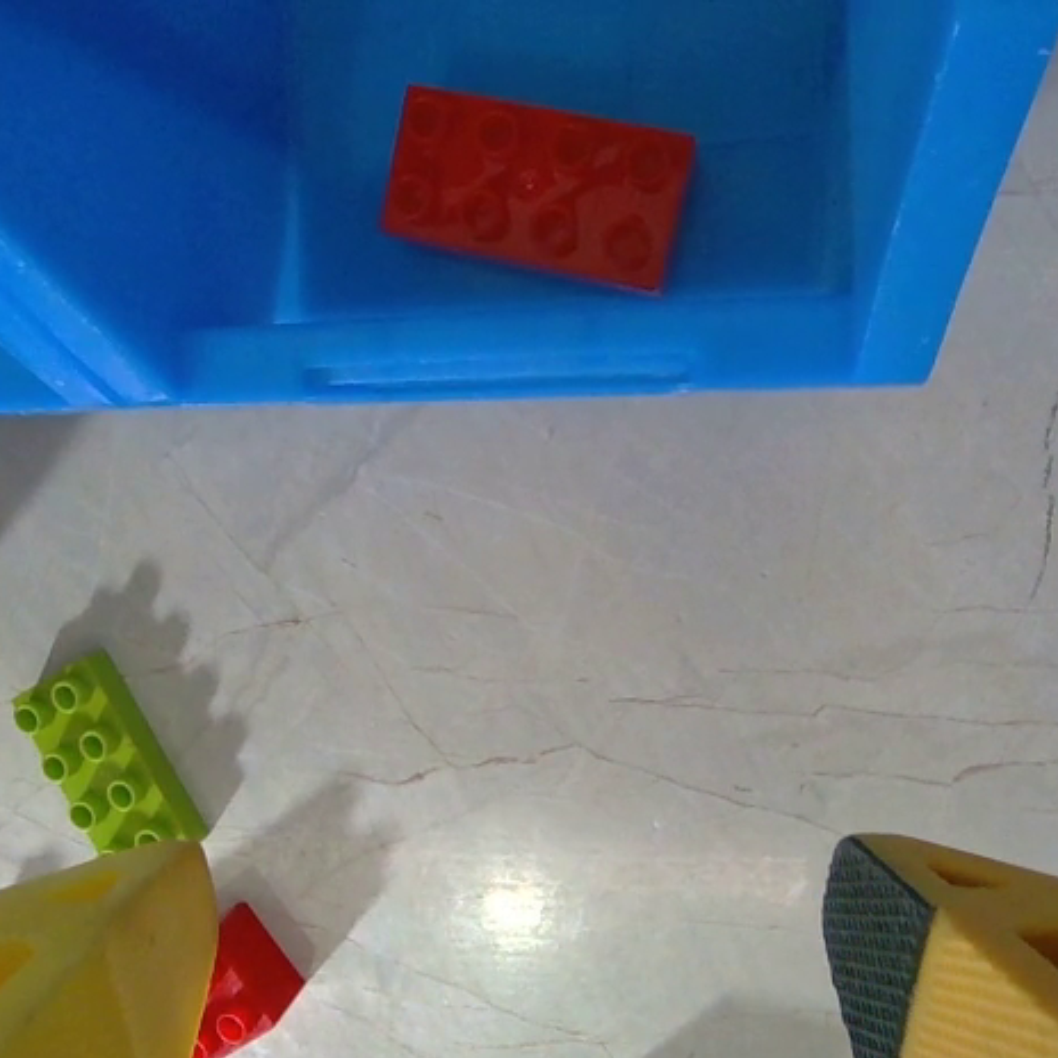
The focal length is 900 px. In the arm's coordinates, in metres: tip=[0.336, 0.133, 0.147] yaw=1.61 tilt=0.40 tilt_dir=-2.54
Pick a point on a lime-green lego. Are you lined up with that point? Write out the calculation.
Lime-green lego: at (78, 717)
Going straight down, the gripper lands at: (637, 626)
Error right in the image: about -0.158 m
Error up in the image: about -0.031 m
Image right, in the arm's axes = (cos(yaw), sin(yaw)) = (cos(1.61), sin(1.61)) = (-0.039, 0.999)
Image up, in the arm's axes = (-sin(yaw), cos(yaw)) = (-0.999, -0.039)
Move = error right * image right + error up * image up = -0.158 * (-0.039, 0.999) + (-0.031) * (-0.999, -0.039) = (0.037, -0.157) m
Target = tip + move = (0.336, 0.133) + (0.037, -0.157) = (0.373, -0.024) m
Length of the move = sqrt(0.037^2 + (-0.157)^2) = 0.161 m
Lined up (within 0.02 m)? 0.161 >= 0.02, so no
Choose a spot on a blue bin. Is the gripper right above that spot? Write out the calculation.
Blue bin: at (135, 188)
Going straight down, the gripper lands at: (637, 626)
Error right in the image: about -0.085 m
Error up in the image: about 0.093 m
Image right, in the arm's axes = (cos(yaw), sin(yaw)) = (cos(1.61), sin(1.61)) = (-0.039, 0.999)
Image up, in the arm's axes = (-sin(yaw), cos(yaw)) = (-0.999, -0.039)
Move = error right * image right + error up * image up = -0.085 * (-0.039, 0.999) + 0.093 * (-0.999, -0.039) = (-0.090, -0.089) m
Target = tip + move = (0.336, 0.133) + (-0.090, -0.089) = (0.246, 0.044) m
Length of the move = sqrt((-0.090)^2 + (-0.089)^2) = 0.127 m
Lined up (within 0.02 m)? 0.127 >= 0.02, so no
